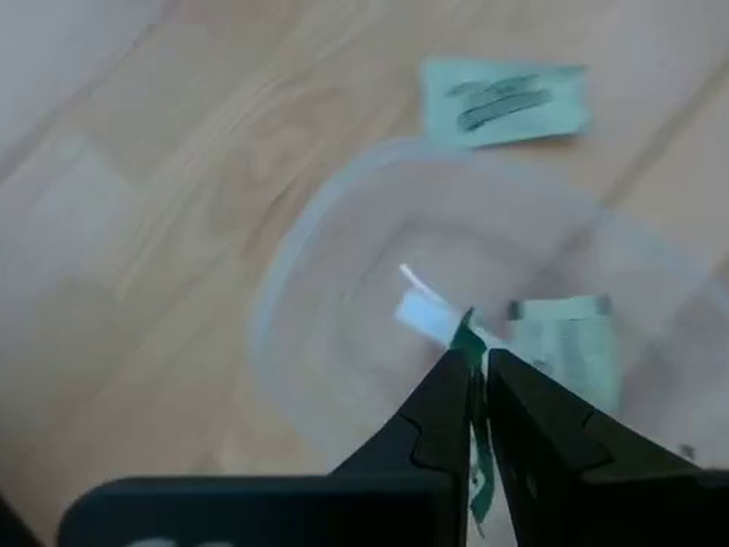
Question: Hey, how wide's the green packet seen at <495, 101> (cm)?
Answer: It's about 3.1 cm across.

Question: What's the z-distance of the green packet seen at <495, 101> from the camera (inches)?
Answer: Somewhere near 7.4 in.

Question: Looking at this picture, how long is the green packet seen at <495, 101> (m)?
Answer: It's 0.061 m long.

